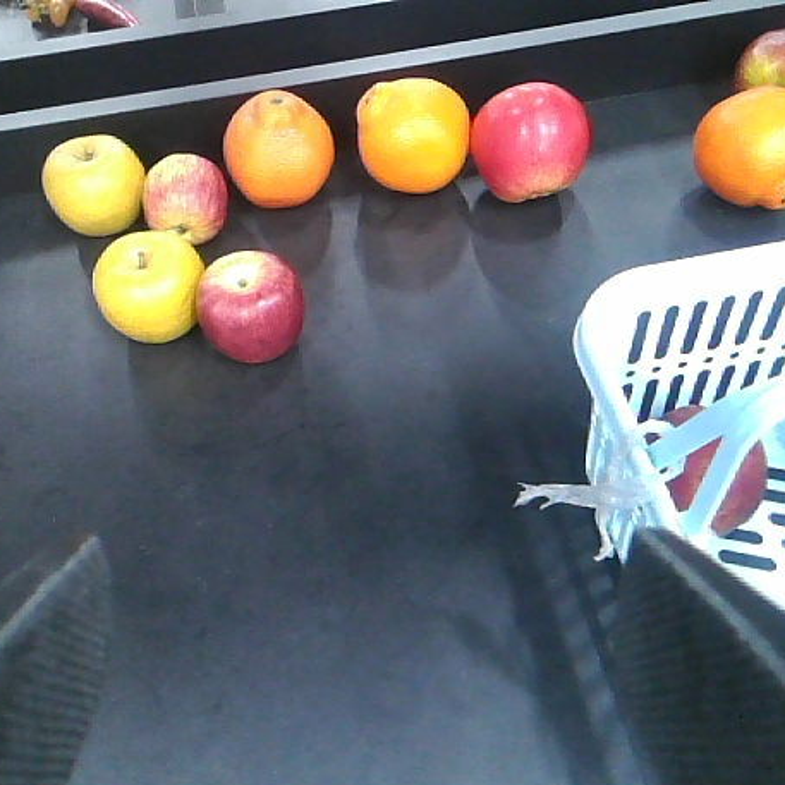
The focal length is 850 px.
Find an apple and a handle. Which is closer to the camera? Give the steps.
Apple: pixel (533, 129), depth: about 65.2 cm
Handle: pixel (751, 411), depth: about 31.7 cm
Compare the depths: 31.7 < 65.2
Answer: handle
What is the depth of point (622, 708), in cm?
46.4
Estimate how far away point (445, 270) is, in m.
0.678
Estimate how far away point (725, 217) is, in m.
0.695
